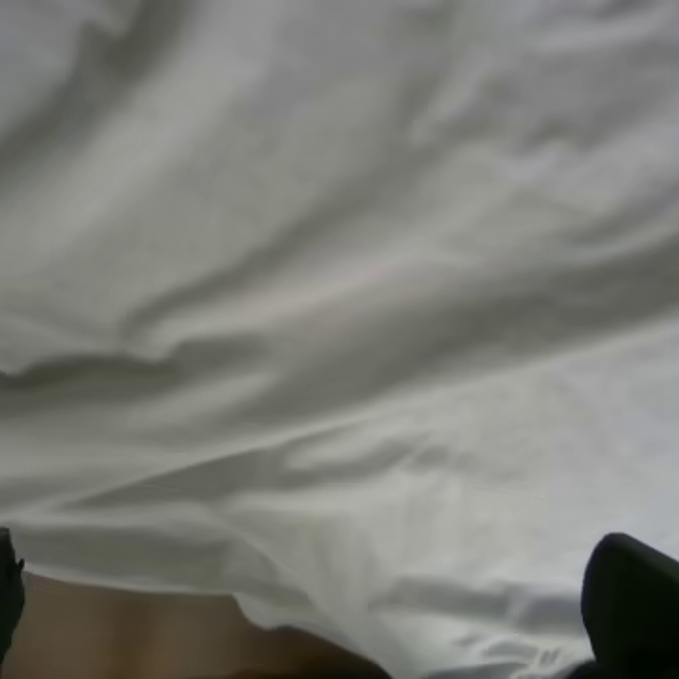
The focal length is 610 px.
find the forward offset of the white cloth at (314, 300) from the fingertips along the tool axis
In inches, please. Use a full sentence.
The white cloth at (314, 300) lies ahead of the gripper tips, along the gripper axis, by 5.4 inches.

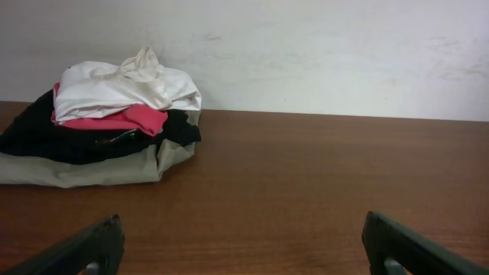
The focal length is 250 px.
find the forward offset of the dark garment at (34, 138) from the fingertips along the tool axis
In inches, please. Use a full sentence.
The dark garment at (34, 138) lies ahead of the gripper tips, along the gripper axis, by 9.8 inches.

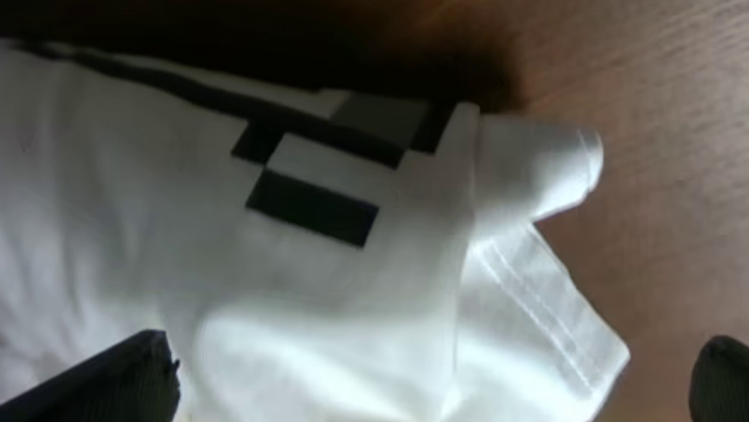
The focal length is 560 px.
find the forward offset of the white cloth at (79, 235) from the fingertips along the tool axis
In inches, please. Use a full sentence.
The white cloth at (79, 235) lies ahead of the gripper tips, along the gripper axis, by 1.4 inches.

